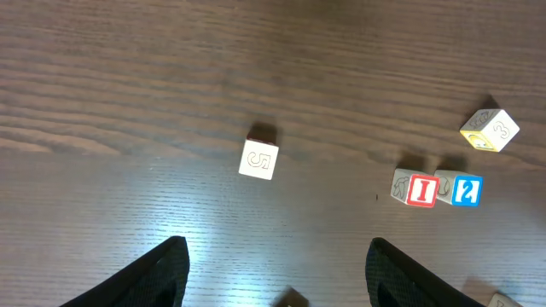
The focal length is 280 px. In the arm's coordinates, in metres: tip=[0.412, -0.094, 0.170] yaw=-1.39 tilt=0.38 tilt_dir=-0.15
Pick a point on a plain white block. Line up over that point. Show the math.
Plain white block: at (260, 153)
Going straight down, the gripper lands at: (252, 175)
Error right in the image ≈ 0.008 m
Error up in the image ≈ 0.020 m
Image right, in the arm's axes = (cos(yaw), sin(yaw)) = (cos(-1.39), sin(-1.39)) = (0.180, -0.984)
Image up, in the arm's axes = (-sin(yaw), cos(yaw)) = (0.984, 0.180)
Move = error right · image right + error up · image up = 0.008 · (0.180, -0.984) + 0.020 · (0.984, 0.180) = (0.021, -0.004) m
Target = tip + move = (0.412, -0.094) + (0.021, -0.004) = (0.433, -0.098) m
Distance to move = √(0.021² + (-0.004)²) = 0.021 m
Already lined up (within 0.02 m)? 0.021 ≥ 0.02, so no
